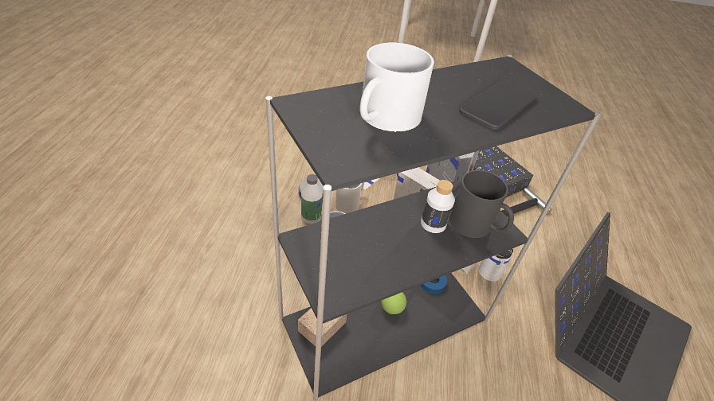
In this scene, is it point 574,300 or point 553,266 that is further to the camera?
point 553,266

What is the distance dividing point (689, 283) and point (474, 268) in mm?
639

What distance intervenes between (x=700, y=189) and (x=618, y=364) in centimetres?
94.2

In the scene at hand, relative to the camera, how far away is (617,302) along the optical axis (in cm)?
120.2

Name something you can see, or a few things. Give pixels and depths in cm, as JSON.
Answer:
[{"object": "laptop", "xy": [615, 329], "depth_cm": 114.0}, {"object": "mug", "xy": [394, 88], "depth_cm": 58.2}, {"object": "bottle", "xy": [311, 200], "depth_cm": 126.3}, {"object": "jar", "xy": [495, 266], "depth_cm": 118.3}]

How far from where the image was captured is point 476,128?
2.139ft

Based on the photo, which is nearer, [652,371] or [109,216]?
[652,371]

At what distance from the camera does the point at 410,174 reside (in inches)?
48.15

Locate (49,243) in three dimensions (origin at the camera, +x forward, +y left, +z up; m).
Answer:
(1.193, 0.829, -0.117)

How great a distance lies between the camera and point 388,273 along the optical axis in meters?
0.829

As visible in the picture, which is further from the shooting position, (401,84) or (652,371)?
(652,371)

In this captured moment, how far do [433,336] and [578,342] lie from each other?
0.366 m

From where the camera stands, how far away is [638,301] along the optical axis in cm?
121.4

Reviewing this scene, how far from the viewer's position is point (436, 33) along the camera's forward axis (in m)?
2.440

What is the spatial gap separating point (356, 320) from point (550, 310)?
1.716ft

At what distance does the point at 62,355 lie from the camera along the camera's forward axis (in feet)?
3.215

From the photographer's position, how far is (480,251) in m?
0.888

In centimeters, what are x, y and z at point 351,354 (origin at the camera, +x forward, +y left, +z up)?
(103.3, 1.2, -36.0)
